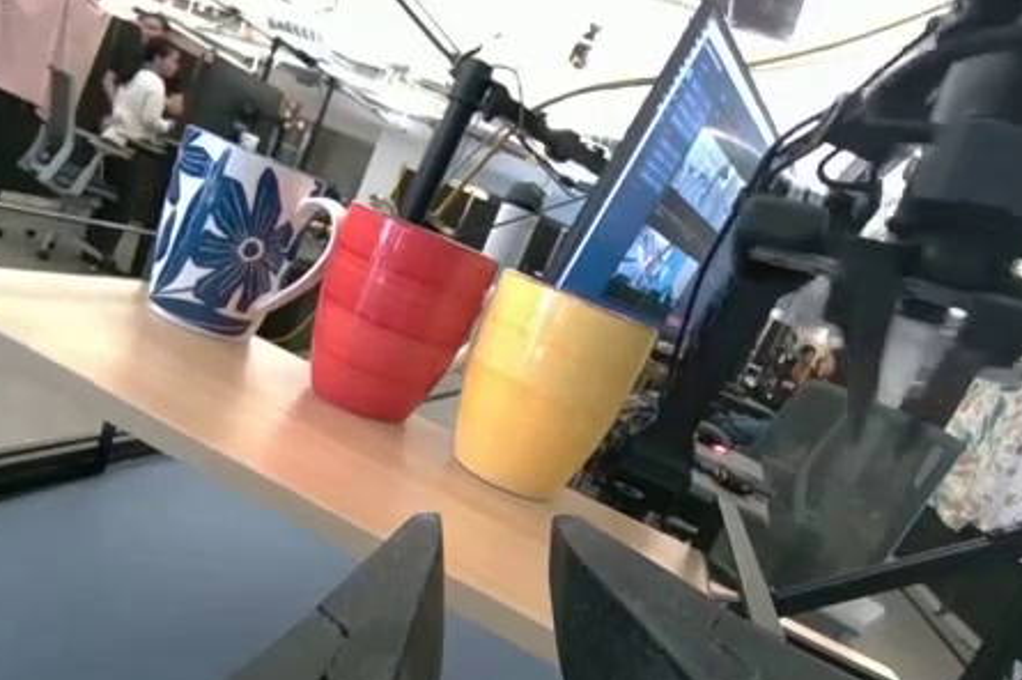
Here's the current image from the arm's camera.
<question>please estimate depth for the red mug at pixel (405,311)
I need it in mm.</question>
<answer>approx. 387 millimetres</answer>
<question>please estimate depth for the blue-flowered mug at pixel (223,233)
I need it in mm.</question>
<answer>approx. 422 millimetres</answer>
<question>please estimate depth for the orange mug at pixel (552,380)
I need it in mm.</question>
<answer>approx. 357 millimetres</answer>
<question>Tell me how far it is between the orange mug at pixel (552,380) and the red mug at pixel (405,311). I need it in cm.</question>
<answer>approx. 8.6 centimetres</answer>
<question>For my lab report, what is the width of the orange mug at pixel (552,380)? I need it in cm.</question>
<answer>approx. 8.2 centimetres</answer>
